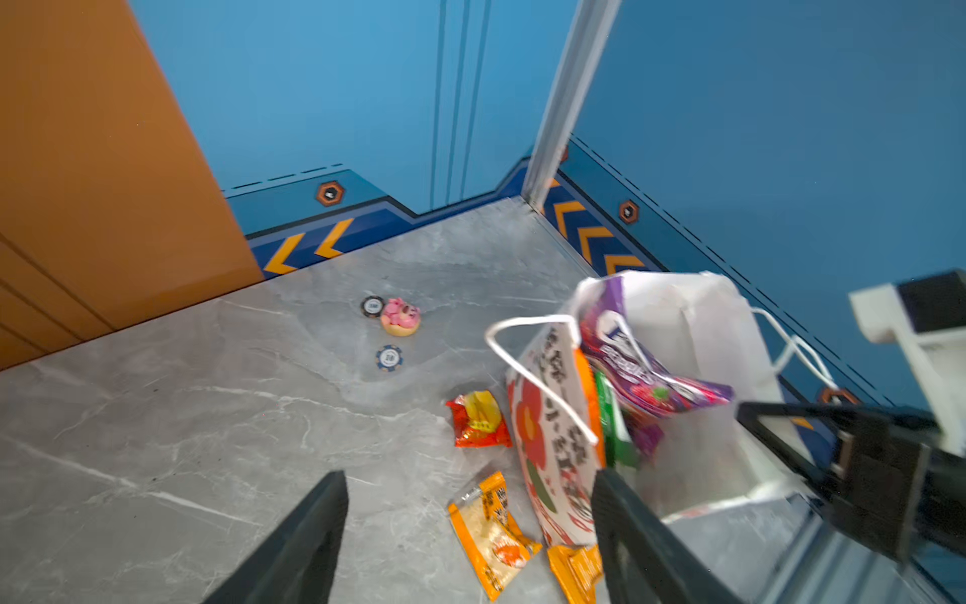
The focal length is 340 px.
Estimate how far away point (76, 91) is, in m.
0.32
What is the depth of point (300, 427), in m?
0.44
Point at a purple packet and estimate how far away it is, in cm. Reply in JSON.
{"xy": [655, 393], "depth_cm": 29.2}
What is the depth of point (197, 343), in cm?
48.4
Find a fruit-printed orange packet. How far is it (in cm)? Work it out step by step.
Pixel: (498, 548)
Endpoints: (466, 552), (516, 524)
Span in the image = sqrt((516 - 466)^2 + (552 - 524)^2) = 57 px
True span ≈ 6.6 cm
Depth = focal length * true span / span in the image = 340 * 6.6 / 57 = 39.4 cm
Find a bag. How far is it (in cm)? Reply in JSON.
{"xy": [709, 468], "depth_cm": 29.3}
